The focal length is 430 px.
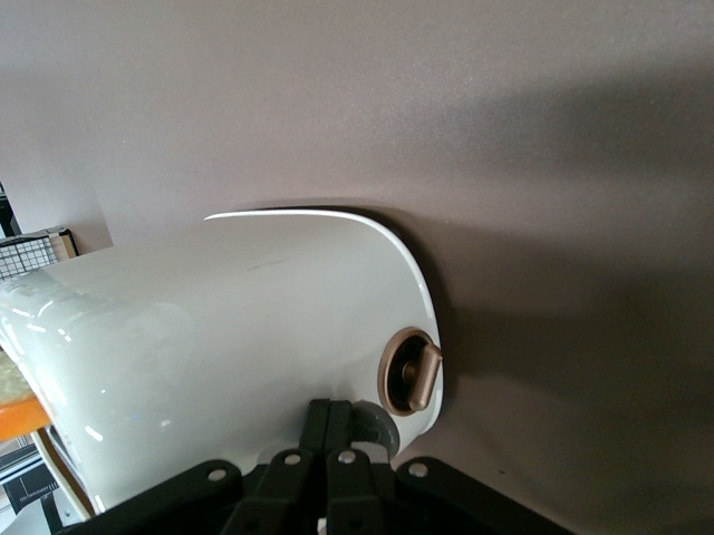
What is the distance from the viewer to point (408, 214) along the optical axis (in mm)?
217

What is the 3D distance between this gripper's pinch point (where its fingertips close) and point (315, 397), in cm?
1.1

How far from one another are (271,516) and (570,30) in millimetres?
167

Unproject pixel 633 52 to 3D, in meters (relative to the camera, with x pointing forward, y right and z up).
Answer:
(0.134, 0.085, 0.068)

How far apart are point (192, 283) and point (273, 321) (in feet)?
0.114

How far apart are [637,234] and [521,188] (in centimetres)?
4.5

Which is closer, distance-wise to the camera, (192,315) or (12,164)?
(192,315)

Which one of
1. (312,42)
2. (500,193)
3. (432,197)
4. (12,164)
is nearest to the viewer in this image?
(500,193)

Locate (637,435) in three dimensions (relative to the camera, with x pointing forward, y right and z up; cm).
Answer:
(17.1, 11.1, -6.7)

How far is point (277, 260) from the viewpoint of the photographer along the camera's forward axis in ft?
0.589

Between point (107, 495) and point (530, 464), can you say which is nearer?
point (107, 495)

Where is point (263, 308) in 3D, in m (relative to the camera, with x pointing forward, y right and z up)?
(0.159, -0.036, -0.015)

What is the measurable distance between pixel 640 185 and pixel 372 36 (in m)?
0.133

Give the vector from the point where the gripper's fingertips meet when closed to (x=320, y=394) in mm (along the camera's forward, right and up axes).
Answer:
(7, -6, 6)

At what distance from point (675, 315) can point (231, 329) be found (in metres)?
0.155

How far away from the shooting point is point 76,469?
5.26 inches

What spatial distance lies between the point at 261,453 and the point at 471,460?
0.465 feet

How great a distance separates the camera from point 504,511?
0.087 m

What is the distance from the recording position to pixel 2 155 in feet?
3.493

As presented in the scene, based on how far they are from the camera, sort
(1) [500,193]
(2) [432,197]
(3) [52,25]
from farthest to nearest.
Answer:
(3) [52,25]
(2) [432,197]
(1) [500,193]

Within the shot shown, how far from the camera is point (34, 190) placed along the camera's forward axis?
931mm

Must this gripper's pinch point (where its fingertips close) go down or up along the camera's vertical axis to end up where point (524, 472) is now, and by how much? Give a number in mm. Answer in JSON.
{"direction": "down", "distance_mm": 51}

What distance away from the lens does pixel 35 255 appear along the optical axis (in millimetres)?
817

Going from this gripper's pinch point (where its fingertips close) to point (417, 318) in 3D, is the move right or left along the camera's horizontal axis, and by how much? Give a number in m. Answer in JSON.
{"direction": "right", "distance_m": 0.036}

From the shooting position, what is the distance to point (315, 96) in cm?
23.7

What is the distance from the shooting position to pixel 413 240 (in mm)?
220

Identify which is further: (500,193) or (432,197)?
(432,197)
